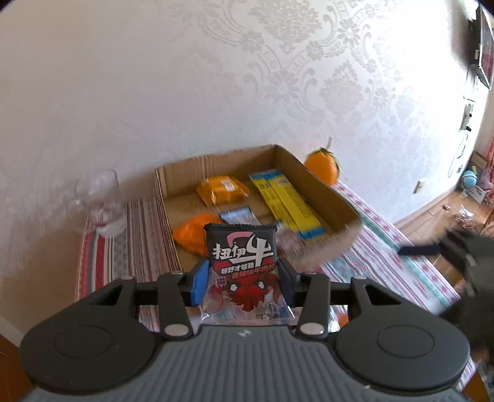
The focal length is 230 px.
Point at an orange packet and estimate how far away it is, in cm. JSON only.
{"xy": [222, 188], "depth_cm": 39.0}
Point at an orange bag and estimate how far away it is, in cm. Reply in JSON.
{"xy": [191, 236], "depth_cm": 32.1}
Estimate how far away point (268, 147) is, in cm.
45.7
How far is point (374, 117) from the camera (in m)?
0.569
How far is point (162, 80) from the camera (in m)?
0.319
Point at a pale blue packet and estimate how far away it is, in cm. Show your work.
Position in the image: (237, 214)
Endpoints: (219, 214), (255, 216)
Size in pixels = √((255 − 219)² + (216 − 214)²) = 36 px
Real size ≈ 5.6 cm
Distance from the camera = focal length × real size / size in pixels = 230 × 5.6 / 36 = 35.8 cm
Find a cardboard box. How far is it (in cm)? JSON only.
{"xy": [314, 182], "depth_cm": 38.0}
